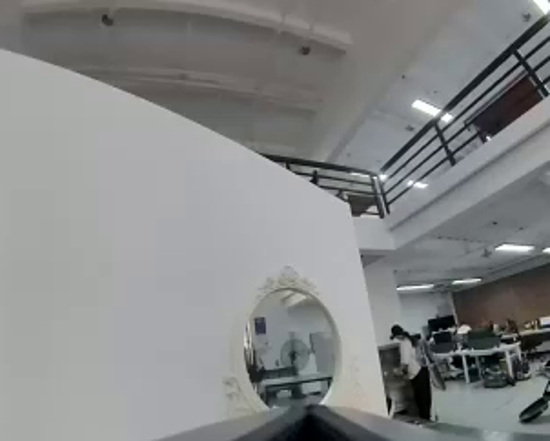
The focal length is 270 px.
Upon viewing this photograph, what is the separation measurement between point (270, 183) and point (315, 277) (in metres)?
0.567

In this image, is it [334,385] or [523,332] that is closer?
[334,385]

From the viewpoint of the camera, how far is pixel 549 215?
3546mm

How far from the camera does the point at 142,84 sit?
460.1cm

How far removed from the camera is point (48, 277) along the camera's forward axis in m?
0.966

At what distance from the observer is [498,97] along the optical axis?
265.6cm

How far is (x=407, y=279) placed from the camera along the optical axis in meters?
5.238

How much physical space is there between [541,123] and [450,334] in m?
5.470

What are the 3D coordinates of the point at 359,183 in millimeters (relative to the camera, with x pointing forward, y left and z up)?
(4283, -1326, 618)

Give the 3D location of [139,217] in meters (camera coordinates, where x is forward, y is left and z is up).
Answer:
(1.200, 0.608, 0.026)

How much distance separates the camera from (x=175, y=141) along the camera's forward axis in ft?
4.771

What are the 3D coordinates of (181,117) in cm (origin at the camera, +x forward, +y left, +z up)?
(154.6, 53.0, 59.2)

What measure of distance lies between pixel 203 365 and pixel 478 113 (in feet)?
12.681

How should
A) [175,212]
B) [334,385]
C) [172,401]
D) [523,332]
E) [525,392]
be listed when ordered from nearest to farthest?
[172,401]
[334,385]
[175,212]
[525,392]
[523,332]

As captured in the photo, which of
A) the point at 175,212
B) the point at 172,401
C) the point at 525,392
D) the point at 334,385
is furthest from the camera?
the point at 525,392

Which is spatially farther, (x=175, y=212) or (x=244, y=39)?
(x=244, y=39)

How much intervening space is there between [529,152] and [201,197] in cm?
281.8

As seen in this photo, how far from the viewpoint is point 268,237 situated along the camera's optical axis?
1.346 meters

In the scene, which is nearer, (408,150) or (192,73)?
(408,150)

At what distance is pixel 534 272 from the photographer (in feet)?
16.019

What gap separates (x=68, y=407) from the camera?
768 mm

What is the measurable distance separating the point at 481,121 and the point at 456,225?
141.7cm

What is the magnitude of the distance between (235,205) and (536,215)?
5036 mm
